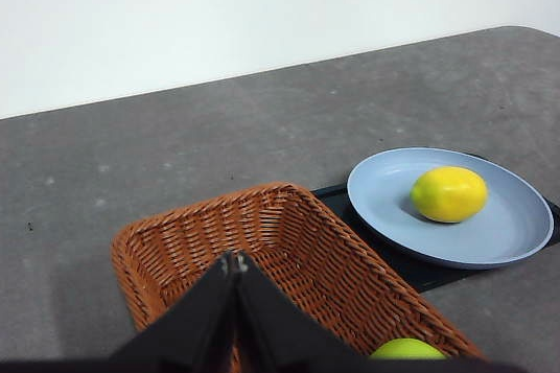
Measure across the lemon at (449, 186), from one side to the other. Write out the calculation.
Actual span ≈ 5.8 cm
Edges: (449, 166), (449, 223)
Span in the image = 223 - 166 = 57 px
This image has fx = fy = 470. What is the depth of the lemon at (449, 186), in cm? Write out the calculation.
Distance from the camera = focal length * actual span / span in the image = 470 * 5.8 / 57 = 47.8 cm
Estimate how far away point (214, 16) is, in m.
0.779
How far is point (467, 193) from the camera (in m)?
0.479
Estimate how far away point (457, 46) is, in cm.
97.0
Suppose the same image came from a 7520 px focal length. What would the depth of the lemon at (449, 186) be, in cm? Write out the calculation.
Distance from the camera = focal length * actual span / span in the image = 7520 * 5.8 / 57 = 765.2 cm
